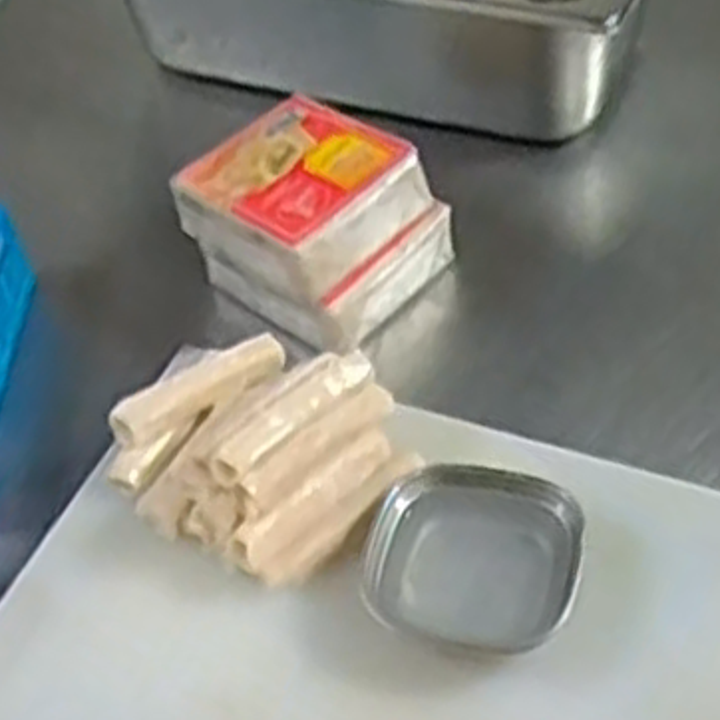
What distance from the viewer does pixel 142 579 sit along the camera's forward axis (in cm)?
52.2

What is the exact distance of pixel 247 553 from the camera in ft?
1.652

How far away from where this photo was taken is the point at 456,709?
1.564 feet

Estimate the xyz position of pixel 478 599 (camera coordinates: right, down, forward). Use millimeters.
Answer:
(45, 92, 501)

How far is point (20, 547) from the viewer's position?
22.29 inches

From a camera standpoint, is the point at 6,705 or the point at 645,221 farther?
the point at 645,221

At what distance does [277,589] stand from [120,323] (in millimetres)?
218

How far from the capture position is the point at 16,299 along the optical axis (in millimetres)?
646

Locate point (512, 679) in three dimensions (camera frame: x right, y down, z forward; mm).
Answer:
(56, 118, 482)

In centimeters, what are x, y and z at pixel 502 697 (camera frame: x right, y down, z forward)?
(5.2, 12.3, 47.8)

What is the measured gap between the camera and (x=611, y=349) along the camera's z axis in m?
0.623

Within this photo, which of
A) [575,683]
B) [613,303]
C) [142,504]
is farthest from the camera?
[613,303]

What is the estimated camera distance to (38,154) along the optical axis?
77.1 cm

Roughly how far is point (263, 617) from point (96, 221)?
31.4 centimetres

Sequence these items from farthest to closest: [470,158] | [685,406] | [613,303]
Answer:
[470,158]
[613,303]
[685,406]

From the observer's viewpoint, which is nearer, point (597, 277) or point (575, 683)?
point (575, 683)

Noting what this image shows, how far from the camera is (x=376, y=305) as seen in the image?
61.7cm

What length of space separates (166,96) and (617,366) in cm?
35.6

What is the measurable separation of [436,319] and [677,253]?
12.5cm

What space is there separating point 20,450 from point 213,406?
0.362 ft

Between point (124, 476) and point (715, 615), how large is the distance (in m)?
0.244

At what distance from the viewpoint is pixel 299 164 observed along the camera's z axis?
614 mm

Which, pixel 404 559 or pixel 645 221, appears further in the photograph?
pixel 645 221
